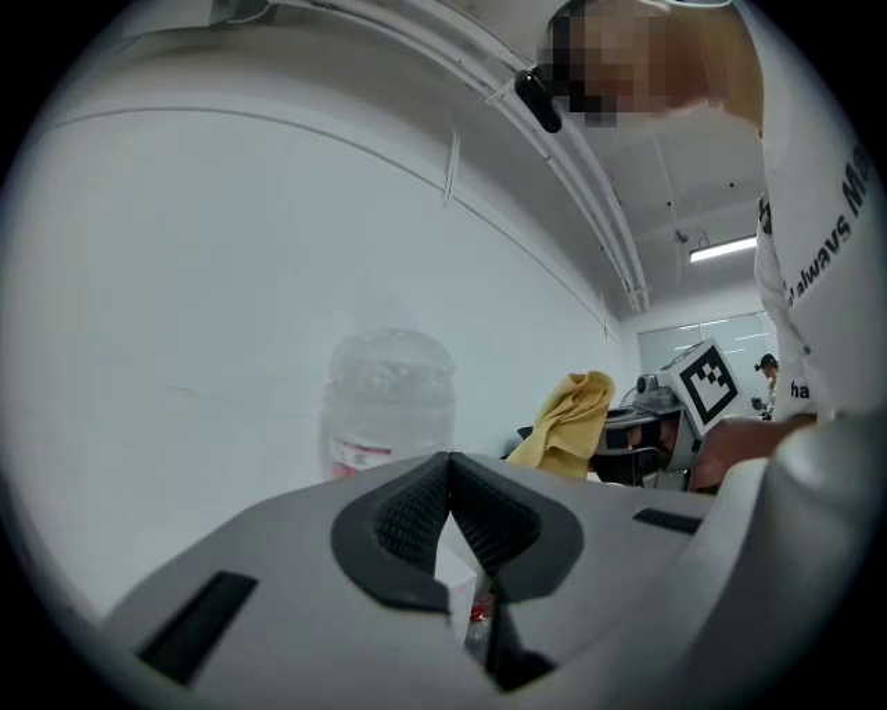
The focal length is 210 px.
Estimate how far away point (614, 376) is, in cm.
221.3
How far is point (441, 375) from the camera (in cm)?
37.6
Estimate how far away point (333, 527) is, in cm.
4.7
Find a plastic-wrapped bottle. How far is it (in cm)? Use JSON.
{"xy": [390, 405], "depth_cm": 31.5}
